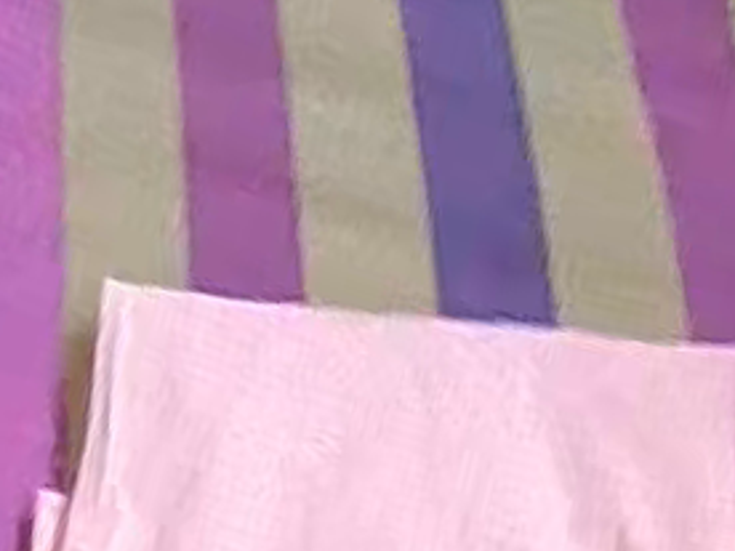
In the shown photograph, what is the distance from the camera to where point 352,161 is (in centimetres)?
61.6

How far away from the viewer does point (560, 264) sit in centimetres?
57.8

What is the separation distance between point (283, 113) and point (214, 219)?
0.191ft

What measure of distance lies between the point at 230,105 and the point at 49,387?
0.139m

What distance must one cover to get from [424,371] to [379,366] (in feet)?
0.051

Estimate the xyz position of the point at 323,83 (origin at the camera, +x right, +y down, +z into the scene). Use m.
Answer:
(-0.018, -0.076, 0.634)

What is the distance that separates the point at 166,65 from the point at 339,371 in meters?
0.176

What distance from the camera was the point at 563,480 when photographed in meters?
0.505

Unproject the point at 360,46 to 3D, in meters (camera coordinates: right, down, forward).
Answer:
(-0.003, -0.092, 0.643)

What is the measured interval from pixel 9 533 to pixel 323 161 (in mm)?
188

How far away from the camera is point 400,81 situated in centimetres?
63.6

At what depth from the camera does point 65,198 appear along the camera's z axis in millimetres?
608

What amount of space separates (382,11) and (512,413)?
20.4 cm

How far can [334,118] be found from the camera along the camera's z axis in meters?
0.626

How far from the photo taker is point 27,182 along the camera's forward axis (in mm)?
612

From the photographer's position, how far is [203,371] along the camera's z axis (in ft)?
1.734

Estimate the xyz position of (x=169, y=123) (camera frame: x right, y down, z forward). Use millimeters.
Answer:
(-78, -59, 623)

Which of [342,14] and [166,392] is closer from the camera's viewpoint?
[166,392]

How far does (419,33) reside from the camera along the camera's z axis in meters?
0.632
